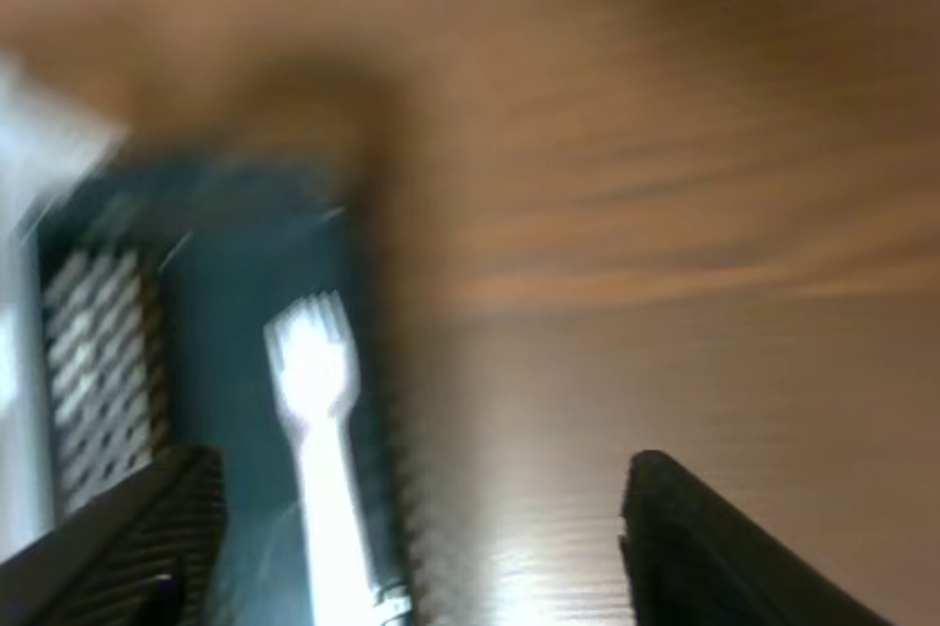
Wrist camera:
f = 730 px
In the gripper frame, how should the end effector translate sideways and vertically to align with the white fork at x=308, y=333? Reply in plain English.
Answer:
The in-plane displacement from the gripper axis to the white fork at x=308, y=333 amounts to 0.051 meters to the left and 0.102 meters down.
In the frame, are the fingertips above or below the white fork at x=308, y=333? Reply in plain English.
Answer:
The fingertips appear below the white fork at x=308, y=333 in the frame.
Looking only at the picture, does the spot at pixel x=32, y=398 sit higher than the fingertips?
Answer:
Yes.
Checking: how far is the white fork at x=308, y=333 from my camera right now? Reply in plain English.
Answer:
Relative to the camera, the white fork at x=308, y=333 sits at a depth of 0.324 meters.
